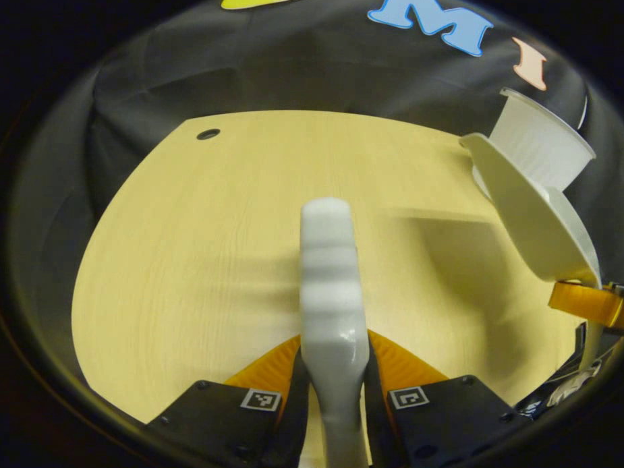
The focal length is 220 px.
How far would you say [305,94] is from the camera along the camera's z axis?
452 mm

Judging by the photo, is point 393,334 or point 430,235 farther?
point 430,235

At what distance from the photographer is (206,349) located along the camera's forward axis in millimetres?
174

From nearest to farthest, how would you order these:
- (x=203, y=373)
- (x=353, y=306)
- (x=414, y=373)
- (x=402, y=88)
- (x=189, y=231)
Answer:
1. (x=414, y=373)
2. (x=353, y=306)
3. (x=203, y=373)
4. (x=189, y=231)
5. (x=402, y=88)

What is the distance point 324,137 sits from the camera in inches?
16.44

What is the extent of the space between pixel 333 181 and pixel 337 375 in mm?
298

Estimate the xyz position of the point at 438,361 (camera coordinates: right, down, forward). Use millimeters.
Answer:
(140, 168, 170)

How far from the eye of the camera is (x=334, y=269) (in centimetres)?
12.6

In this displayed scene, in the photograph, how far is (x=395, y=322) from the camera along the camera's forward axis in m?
0.202

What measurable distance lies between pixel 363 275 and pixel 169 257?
24.7cm

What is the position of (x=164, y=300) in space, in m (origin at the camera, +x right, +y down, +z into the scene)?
(-0.179, 0.088, 0.200)

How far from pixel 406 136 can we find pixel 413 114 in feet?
0.402

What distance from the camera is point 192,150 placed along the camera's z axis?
37.5 centimetres

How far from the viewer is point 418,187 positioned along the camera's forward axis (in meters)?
0.340

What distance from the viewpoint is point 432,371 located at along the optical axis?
0.248 ft

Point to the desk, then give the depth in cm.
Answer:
(198,248), 24.2 cm

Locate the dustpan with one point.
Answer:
(529,218)

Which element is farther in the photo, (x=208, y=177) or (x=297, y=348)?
(x=208, y=177)

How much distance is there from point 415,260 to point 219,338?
25.5 centimetres

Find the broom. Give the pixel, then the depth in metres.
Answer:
[332, 275], 0.124 metres
